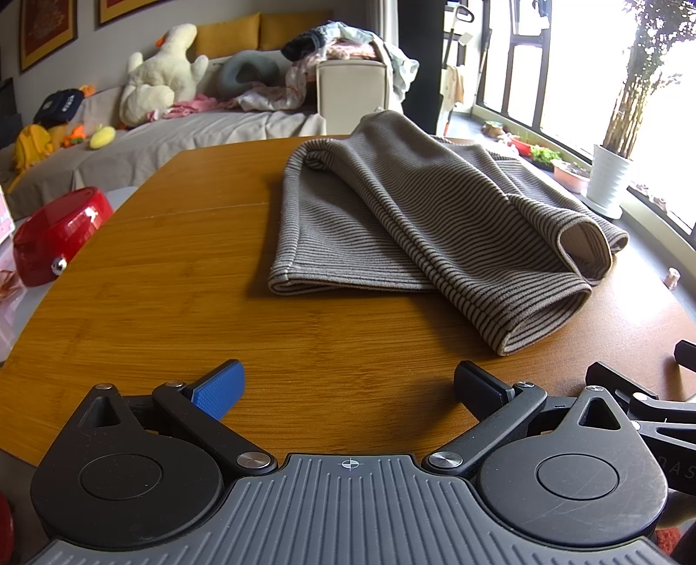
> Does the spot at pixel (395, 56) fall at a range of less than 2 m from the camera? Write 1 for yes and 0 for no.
1
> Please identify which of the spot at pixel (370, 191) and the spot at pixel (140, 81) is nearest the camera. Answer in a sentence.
That's the spot at pixel (370, 191).
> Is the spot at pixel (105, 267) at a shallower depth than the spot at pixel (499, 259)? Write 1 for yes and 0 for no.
0
